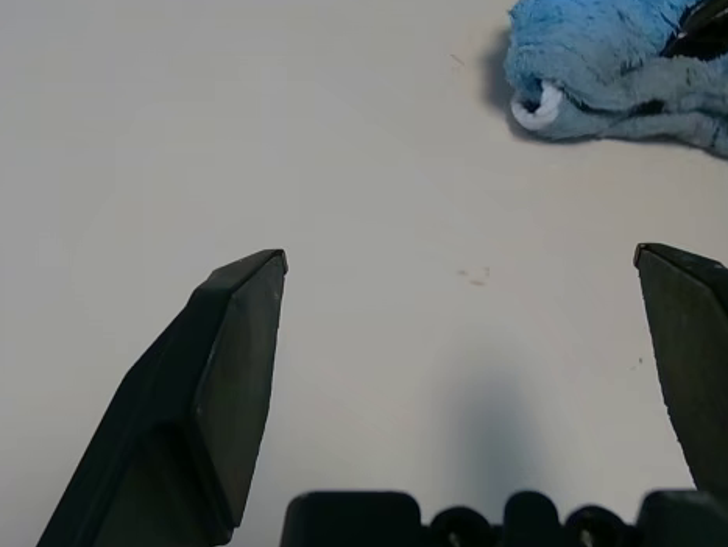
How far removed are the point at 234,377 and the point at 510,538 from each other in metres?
0.053

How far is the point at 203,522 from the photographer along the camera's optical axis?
96mm

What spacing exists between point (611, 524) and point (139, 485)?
5.6 centimetres

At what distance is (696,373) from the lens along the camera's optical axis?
9.8cm

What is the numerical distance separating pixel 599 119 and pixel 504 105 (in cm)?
4.3

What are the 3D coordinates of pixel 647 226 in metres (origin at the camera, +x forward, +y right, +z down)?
(0.242, 0.116, -0.019)

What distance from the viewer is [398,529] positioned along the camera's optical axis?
0.218 feet

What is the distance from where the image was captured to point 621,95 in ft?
0.862

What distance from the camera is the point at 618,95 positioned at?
262 millimetres

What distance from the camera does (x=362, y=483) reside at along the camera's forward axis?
0.542ft

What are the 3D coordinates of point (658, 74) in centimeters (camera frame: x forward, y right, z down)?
(26.5, 13.3, -9.1)

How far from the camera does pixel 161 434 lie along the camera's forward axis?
0.084m

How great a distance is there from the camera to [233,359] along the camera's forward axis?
101 mm

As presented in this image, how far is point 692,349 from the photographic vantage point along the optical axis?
99 mm

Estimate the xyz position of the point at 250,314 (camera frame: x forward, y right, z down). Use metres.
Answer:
(0.109, -0.019, 0.007)
